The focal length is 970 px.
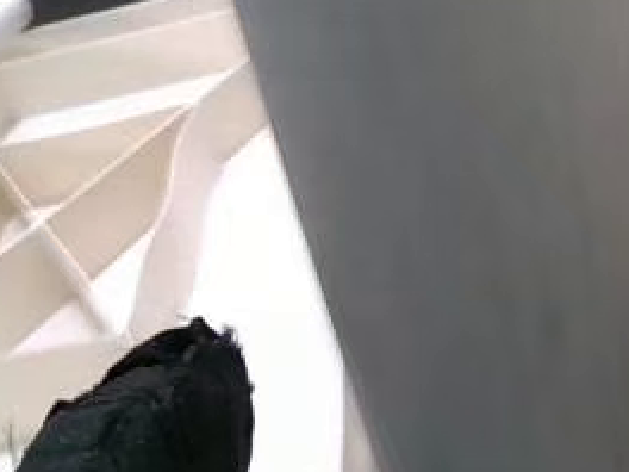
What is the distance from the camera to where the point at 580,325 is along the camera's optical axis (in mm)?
81

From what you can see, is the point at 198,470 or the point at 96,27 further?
the point at 96,27

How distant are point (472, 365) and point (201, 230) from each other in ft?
0.947

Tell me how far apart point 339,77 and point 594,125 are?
21mm

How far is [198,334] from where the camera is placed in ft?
0.346

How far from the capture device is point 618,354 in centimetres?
8.5

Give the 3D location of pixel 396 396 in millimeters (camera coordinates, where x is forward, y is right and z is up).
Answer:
(88, 8, -14)

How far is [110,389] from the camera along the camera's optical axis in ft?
0.306

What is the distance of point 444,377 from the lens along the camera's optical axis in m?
0.083

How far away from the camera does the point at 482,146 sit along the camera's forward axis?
0.074 m

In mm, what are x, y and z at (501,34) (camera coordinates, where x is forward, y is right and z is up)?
(70, 14, 15)

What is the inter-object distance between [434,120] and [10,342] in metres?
0.292

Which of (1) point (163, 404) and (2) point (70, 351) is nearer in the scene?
(1) point (163, 404)

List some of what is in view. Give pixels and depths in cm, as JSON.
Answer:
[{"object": "leg", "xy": [463, 239], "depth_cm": 7.8}]

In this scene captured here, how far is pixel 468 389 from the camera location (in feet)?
0.270

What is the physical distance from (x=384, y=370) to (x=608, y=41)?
1.37 inches

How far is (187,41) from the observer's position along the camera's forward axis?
506mm

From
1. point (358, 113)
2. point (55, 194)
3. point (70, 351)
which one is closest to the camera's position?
point (358, 113)
